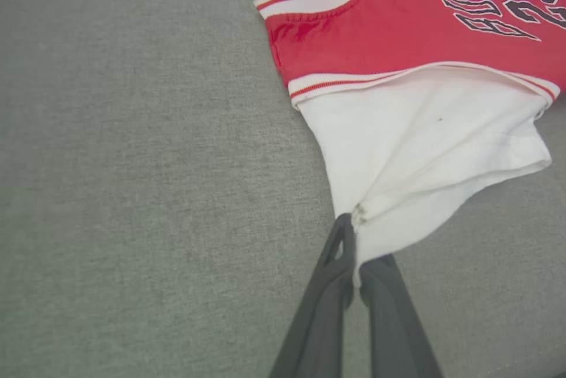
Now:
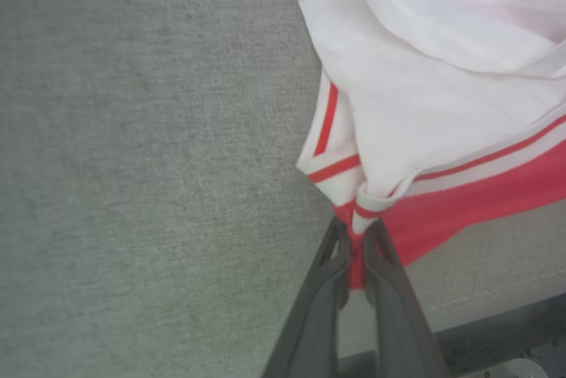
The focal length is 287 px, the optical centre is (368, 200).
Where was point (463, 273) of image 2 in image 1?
[503, 340]
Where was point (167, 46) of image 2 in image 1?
[264, 172]
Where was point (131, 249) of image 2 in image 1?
[232, 332]
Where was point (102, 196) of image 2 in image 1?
[212, 288]
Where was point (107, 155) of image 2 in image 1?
[218, 255]
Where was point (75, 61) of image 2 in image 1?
[196, 185]
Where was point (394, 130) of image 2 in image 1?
[434, 224]
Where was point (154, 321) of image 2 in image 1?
out of view
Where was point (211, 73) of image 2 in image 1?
[295, 190]
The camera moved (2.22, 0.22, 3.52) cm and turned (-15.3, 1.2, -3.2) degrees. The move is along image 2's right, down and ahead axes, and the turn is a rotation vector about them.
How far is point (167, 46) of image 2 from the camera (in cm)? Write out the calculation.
In image 1: (264, 172)
Lens distortion: small
With the camera's turn undone = (264, 172) rotated by (15.3, -1.2, 3.2) degrees = (254, 83)
Disparity in x = 254 − 167 = 87 px
Pixels from centre = 254 − 368 = -114 px
Depth = (focal length × move right − pixels from centre × move ahead) / disparity = (287 × 2.22 − (-114) × 3.52) / 87 = (637.14 − (-401.28)) / 87 = 1038.42 / 87 = 11.9 cm
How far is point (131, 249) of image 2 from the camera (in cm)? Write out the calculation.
In image 1: (232, 332)
Lens distortion: too large to triangulate
Depth by eye ≈ 10.8 cm
